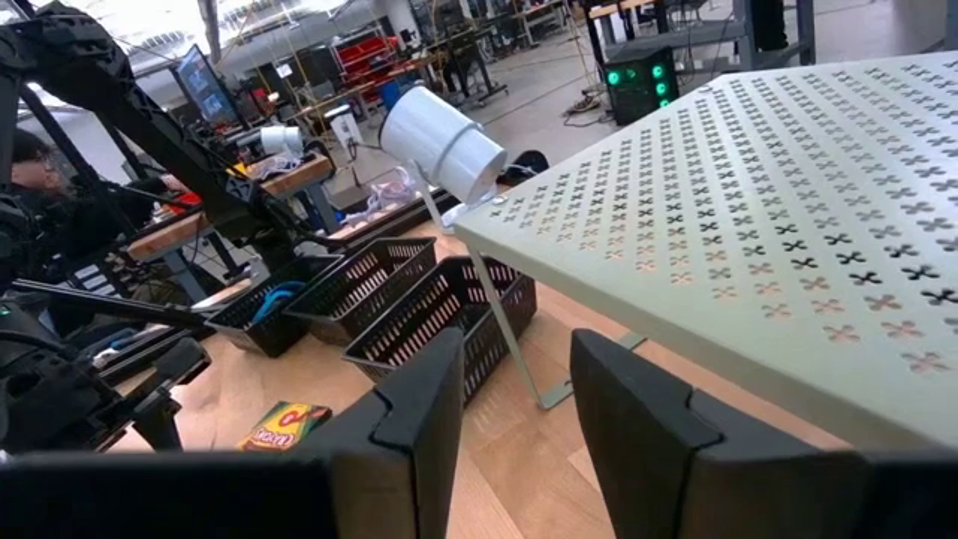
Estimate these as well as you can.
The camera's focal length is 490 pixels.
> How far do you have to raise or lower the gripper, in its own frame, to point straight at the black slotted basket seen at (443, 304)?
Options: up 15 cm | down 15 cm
down 15 cm
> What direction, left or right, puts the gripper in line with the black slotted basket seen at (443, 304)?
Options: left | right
left
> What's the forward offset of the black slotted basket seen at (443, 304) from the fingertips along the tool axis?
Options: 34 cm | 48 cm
34 cm
